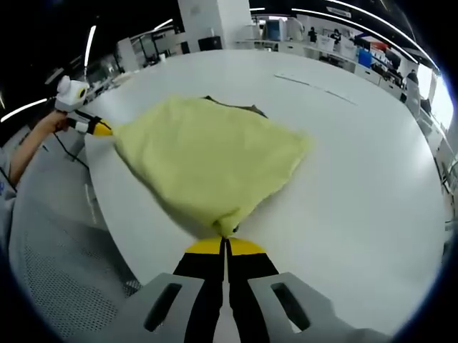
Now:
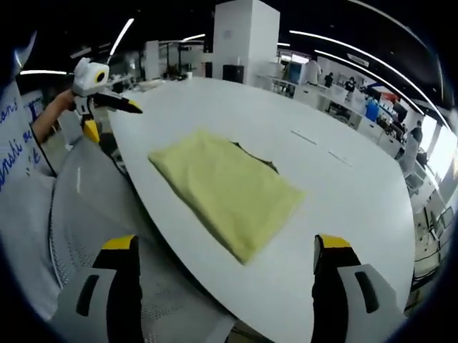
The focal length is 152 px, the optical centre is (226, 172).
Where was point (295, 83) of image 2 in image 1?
[277, 40]
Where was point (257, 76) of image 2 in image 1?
[236, 42]
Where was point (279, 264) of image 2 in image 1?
hidden
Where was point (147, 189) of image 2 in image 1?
[106, 178]
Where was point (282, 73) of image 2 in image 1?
[261, 34]
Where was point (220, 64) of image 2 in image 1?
[194, 40]
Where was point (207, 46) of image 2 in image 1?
[177, 27]
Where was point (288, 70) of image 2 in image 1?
[267, 29]
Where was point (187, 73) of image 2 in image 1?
[160, 56]
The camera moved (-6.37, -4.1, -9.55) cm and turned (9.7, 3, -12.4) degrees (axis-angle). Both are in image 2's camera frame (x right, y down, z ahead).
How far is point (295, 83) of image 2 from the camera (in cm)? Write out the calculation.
Match in image 1: (277, 40)
Lens distortion: too large to triangulate
Depth ≈ 194.3 cm
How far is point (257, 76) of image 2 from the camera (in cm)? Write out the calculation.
Match in image 1: (236, 42)
Lens distortion: too large to triangulate
Depth ≈ 256.4 cm
